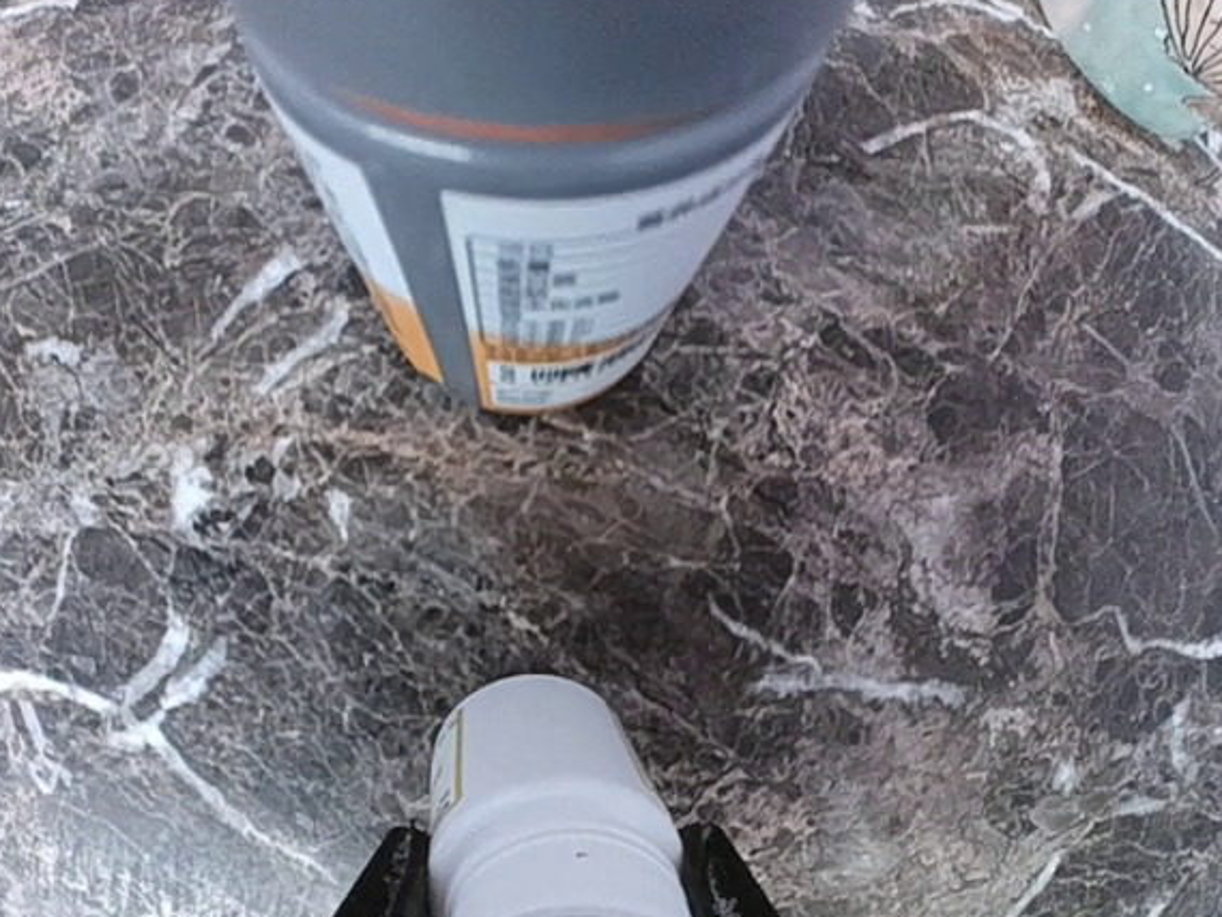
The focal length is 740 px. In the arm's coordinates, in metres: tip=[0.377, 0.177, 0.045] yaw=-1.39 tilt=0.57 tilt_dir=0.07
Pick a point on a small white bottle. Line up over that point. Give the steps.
Small white bottle: pixel (555, 832)
Spot straight below the gripper: (553, 860)
Gap right in the image: about -0.001 m
Gap up in the image: about 0.012 m
Image right, in the arm's axes = (cos(yaw), sin(yaw)) = (cos(-1.39), sin(-1.39)) = (0.180, -0.984)
Image up, in the arm's axes = (-sin(yaw), cos(yaw)) = (0.984, 0.180)
Move = gap right * image right + gap up * image up = -0.001 * (0.180, -0.984) + 0.012 * (0.984, 0.180) = (0.012, 0.003) m
Target = tip + move = (0.377, 0.177) + (0.012, 0.003) = (0.389, 0.180) m
Length of the move = sqrt(0.012^2 + 0.003^2) = 0.012 m
Lined up to begin with (within 0.02 m)? 0.012 < 0.02, so yes
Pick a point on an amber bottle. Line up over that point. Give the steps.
Amber bottle: pixel (529, 164)
Spot straight below the gripper: (553, 860)
Gap right in the image: about -0.005 m
Gap up in the image: about 0.068 m
Image right, in the arm's axes = (cos(yaw), sin(yaw)) = (cos(-1.39), sin(-1.39)) = (0.180, -0.984)
Image up, in the arm's axes = (-sin(yaw), cos(yaw)) = (0.984, 0.180)
Move = gap right * image right + gap up * image up = -0.005 * (0.180, -0.984) + 0.068 * (0.984, 0.180) = (0.066, 0.017) m
Target = tip + move = (0.377, 0.177) + (0.066, 0.017) = (0.443, 0.194) m
Length of the move = sqrt(0.066^2 + 0.017^2) = 0.068 m
Lined up to begin with (within 0.02 m)? 0.068 >= 0.02, so no
